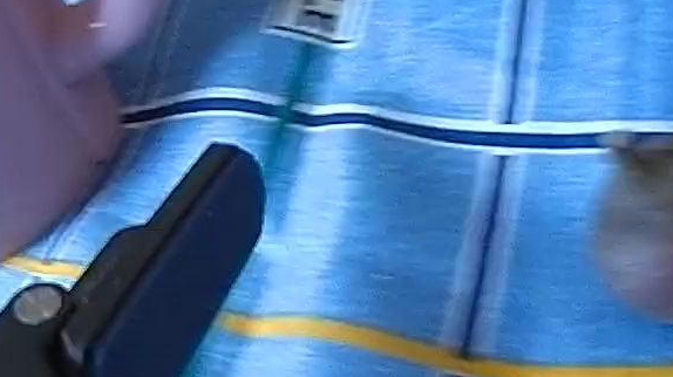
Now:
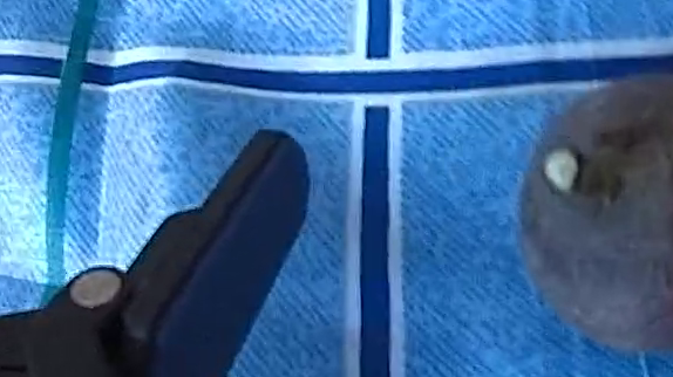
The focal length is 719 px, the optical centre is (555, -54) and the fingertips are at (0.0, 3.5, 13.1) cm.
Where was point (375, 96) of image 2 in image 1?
[503, 148]
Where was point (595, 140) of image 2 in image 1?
[636, 161]
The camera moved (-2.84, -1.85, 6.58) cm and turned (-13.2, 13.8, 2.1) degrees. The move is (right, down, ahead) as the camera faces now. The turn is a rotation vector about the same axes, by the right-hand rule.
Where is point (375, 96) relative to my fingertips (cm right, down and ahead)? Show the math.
Match in image 1: (503, 148)
Lens distortion: small
With the camera's turn undone = (503, 148) rotated by (13.2, -13.8, -2.1) degrees = (332, -13)
Disparity in y = -13 - 96 = -109 px
Pixels from centre = -13 - (-54) = 41 px
Depth = (focal length × move down - pixels from centre × move ahead) / disparity = (719 × (-1.85) - 41 × 6.58) / (-109) = (-1330.15 - 269.78) / (-109) = -1599.93 / (-109) = 14.7 cm
Right of the camera ≈ -3.8 cm
Down from the camera ≈ 3.2 cm
Offset = (right, down, depth) - fingertips = (-3.8, 3.2, 14.7) - (0.0, 3.5, 13.1) = (-3.8, -0.3, 1.6) cm
If I closed now, would that point be between the fingertips? no
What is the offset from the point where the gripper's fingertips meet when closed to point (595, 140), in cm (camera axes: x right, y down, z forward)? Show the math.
Match in image 1: (636, 161)
Lens distortion: small
With the camera's turn undone = (636, 161) rotated by (13.2, -13.8, -2.1) degrees = (466, -11)
Disparity in y = -11 - 140 = -151 px
Pixels from centre = -11 - (-54) = 43 px
Depth = (focal length × move down - pixels from centre × move ahead) / disparity = (719 × (-1.85) - 43 × 6.58) / (-151) = (-1330.15 - 282.94) / (-151) = -1613.09 / (-151) = 10.7 cm
Right of the camera = (x - centre x) × depth / focal length = (595 - 555) × 10.7 / 719 = 0.6 cm
Down from the camera = (y - centre y) × depth / focal length = (140 - (-54)) × 10.7 / 719 = 2.9 cm
Offset = (right, down, depth) - fingertips = (0.6, 2.9, 10.7) - (0.0, 3.5, 13.1) = (0.6, -0.6, -2.4) cm
If I closed now, would that point be between the fingertips? maybe
